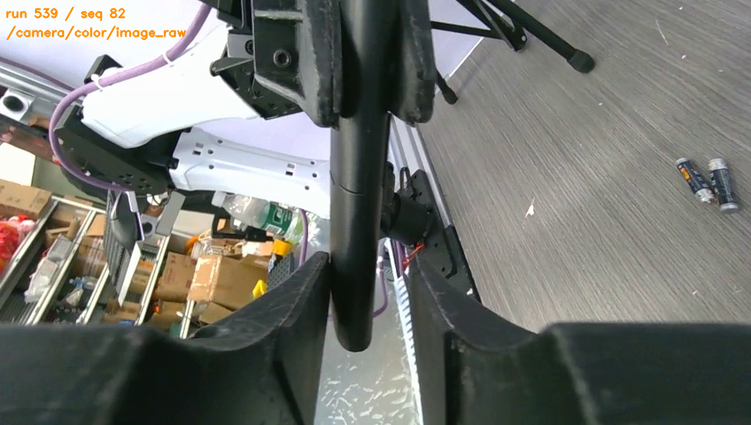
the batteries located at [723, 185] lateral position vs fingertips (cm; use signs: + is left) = -25.4
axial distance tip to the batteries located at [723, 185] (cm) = 11.0
